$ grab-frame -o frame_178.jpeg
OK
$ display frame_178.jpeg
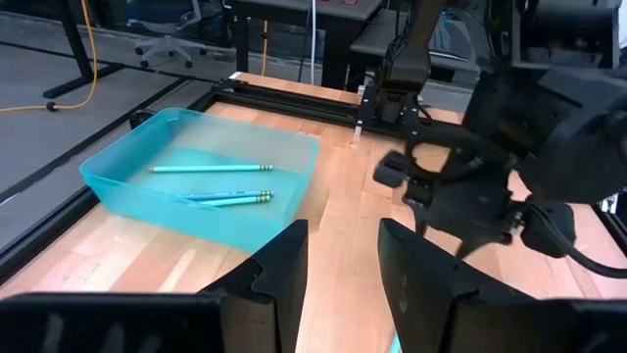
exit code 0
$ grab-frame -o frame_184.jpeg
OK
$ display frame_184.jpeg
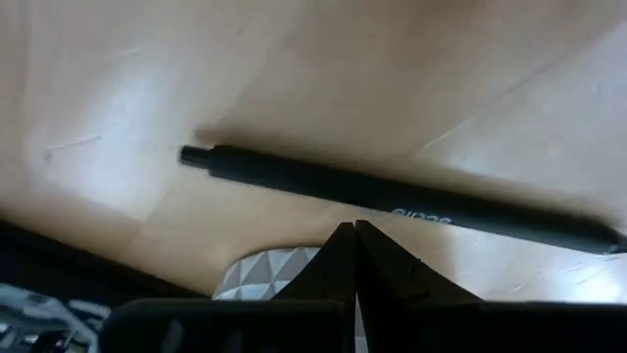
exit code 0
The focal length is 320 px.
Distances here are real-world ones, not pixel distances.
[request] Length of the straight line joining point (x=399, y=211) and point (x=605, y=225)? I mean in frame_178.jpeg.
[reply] 0.335 m
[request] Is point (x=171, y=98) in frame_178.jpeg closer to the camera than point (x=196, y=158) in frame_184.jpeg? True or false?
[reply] false
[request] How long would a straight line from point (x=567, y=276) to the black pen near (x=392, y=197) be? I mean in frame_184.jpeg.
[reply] 0.118 m
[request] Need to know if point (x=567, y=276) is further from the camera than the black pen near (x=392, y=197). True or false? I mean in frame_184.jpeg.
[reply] true
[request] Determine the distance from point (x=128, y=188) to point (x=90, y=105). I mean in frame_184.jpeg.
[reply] 0.043 m
